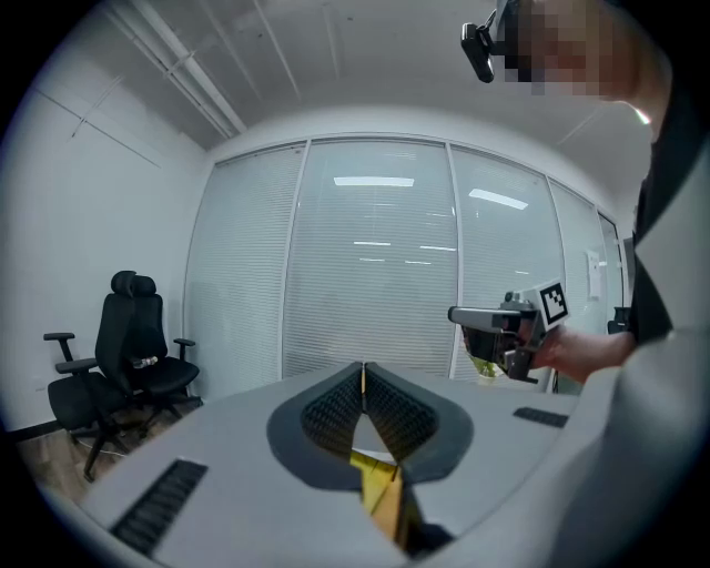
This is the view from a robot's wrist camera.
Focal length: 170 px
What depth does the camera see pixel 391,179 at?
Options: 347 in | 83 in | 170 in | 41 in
41 in
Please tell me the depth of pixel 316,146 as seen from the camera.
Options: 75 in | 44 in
44 in
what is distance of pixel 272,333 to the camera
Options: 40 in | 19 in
40 in
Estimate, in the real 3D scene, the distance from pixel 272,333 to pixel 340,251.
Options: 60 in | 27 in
27 in
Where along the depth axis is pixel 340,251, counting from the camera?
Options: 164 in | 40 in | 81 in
40 in
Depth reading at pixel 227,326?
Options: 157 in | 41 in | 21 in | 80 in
41 in
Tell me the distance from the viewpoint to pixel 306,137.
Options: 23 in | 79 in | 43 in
43 in
